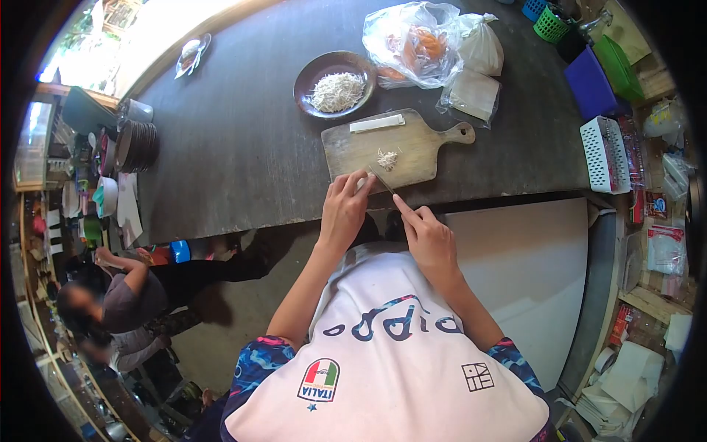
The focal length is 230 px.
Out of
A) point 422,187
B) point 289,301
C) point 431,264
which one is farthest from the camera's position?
point 422,187

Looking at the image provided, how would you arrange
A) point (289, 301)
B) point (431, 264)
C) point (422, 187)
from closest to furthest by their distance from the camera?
point (431, 264) → point (289, 301) → point (422, 187)

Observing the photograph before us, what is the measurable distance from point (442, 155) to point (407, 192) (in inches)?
4.43

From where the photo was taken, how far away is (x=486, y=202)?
1.561 ft

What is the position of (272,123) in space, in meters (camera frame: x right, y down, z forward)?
(-0.204, -0.251, 0.481)

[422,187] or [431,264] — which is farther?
[422,187]

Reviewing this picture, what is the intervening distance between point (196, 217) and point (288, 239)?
1.003 m

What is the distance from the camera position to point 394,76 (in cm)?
40.9

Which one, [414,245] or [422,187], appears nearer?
[414,245]

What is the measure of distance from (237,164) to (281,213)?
18.6 centimetres

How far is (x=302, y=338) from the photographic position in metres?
0.411

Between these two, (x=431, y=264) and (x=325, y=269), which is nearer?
(x=431, y=264)

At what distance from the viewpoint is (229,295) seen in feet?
5.741

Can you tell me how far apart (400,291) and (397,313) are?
54mm

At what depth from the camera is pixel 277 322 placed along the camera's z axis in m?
0.405

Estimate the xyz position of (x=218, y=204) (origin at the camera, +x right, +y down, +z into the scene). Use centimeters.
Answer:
(-36.8, -5.9, 52.2)

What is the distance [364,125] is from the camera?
433 mm

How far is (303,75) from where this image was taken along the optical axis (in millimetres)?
442

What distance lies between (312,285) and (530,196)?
1.751 feet

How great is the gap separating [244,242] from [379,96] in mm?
1557

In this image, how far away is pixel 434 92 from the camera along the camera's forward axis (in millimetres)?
414

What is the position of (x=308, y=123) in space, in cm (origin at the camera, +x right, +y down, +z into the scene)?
(-11.2, -23.7, 47.0)

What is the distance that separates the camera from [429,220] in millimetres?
371
